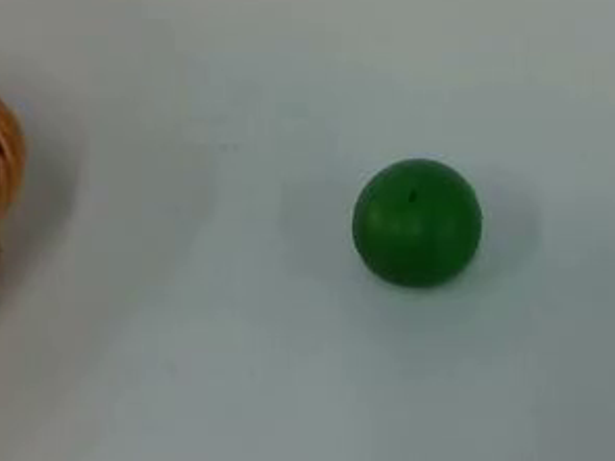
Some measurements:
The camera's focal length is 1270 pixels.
| width of the green ball in scene | 4.3 centimetres |
